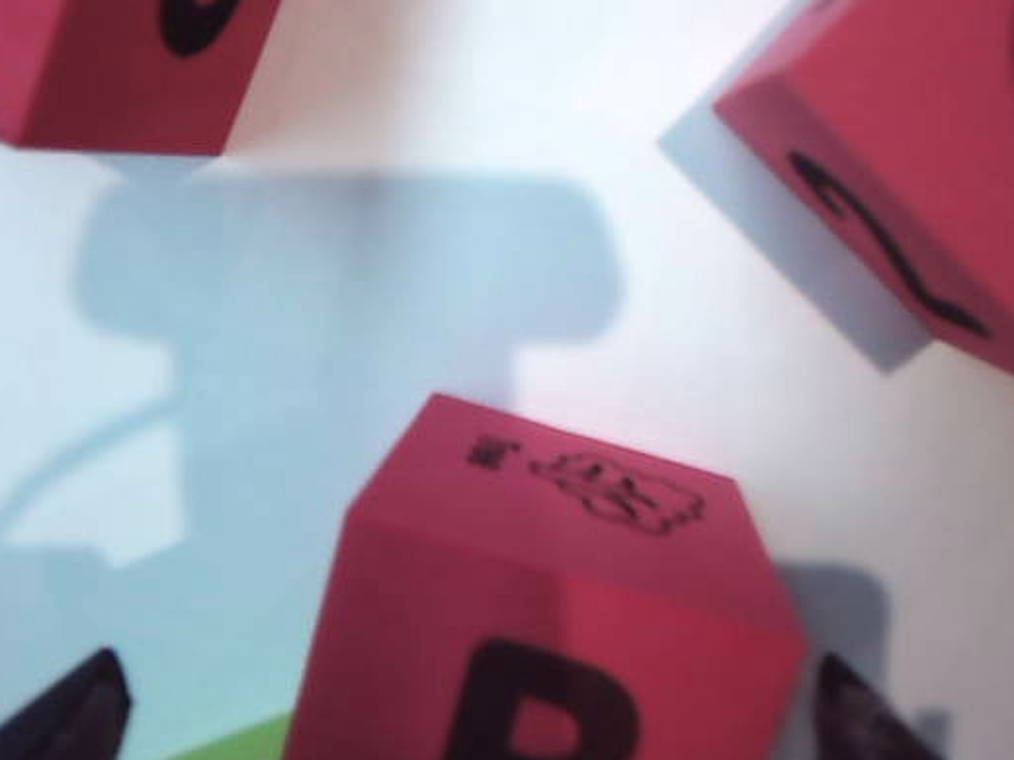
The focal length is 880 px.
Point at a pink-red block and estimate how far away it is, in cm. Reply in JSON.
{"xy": [559, 616], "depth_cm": 9.4}
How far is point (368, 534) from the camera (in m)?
0.093
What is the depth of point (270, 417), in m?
0.144
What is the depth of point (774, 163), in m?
0.124
